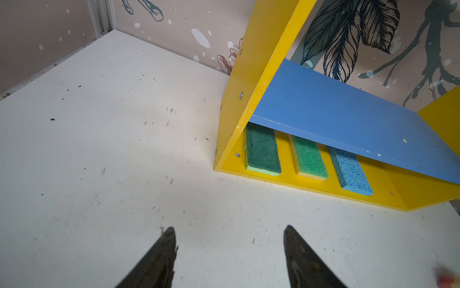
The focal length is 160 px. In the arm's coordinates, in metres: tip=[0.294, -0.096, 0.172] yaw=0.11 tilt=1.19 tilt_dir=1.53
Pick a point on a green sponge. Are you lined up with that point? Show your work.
Green sponge: at (262, 159)
Spot straight below the gripper: (187, 261)
Gap right in the picture ≈ 0.114 m
Gap up in the picture ≈ 0.151 m
Picture right, in the arm's axes = (cos(yaw), sin(yaw)) = (cos(0.11), sin(0.11)) = (0.994, 0.110)
Picture up, in the arm's axes = (-sin(yaw), cos(yaw)) = (-0.110, 0.994)
Move = gap right × picture right + gap up × picture up = 0.114 × (0.994, 0.110) + 0.151 × (-0.110, 0.994) = (0.097, 0.163) m
Goal = tip + move = (0.294, -0.096) + (0.097, 0.163) = (0.391, 0.067) m
Length of the move = √(0.097² + 0.163²) = 0.190 m
Lined up (within 0.02 m)? 0.190 ≥ 0.02, so no
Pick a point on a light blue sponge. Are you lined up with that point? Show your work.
Light blue sponge: at (350, 173)
Spot straight below the gripper: (187, 261)
Gap right in the picture ≈ 0.347 m
Gap up in the picture ≈ 0.164 m
Picture right, in the arm's axes = (cos(yaw), sin(yaw)) = (cos(0.11), sin(0.11)) = (0.994, 0.110)
Picture up, in the arm's axes = (-sin(yaw), cos(yaw)) = (-0.110, 0.994)
Move = gap right × picture right + gap up × picture up = 0.347 × (0.994, 0.110) + 0.164 × (-0.110, 0.994) = (0.327, 0.201) m
Goal = tip + move = (0.294, -0.096) + (0.327, 0.201) = (0.621, 0.105) m
Length of the move = √(0.327² + 0.201²) = 0.384 m
Lined up (within 0.02 m)? 0.384 ≥ 0.02, so no
